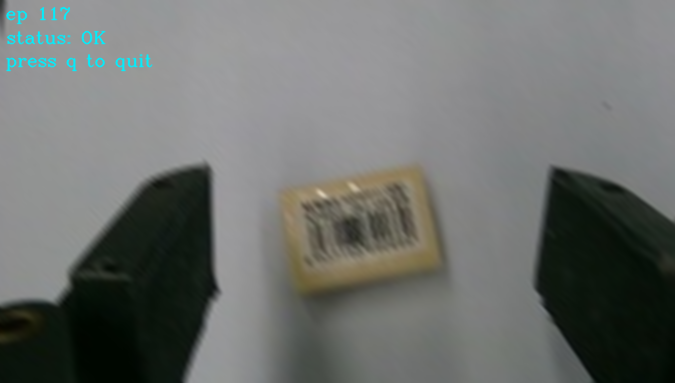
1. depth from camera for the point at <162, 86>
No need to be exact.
Somewhere near 158 mm.
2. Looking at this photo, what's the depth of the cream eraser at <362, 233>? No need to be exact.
Looks like 130 mm.
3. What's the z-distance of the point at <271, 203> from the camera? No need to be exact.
The depth is 146 mm.
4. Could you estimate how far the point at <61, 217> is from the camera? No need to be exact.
I'd estimate 150 mm.
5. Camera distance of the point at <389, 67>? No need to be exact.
Its depth is about 154 mm.
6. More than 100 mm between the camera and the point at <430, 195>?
Yep.
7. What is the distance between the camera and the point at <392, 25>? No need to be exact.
Estimated at 157 mm.
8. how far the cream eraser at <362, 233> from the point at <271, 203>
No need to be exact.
Looks like 28 mm.
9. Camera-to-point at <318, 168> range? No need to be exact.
148 mm, roughly.
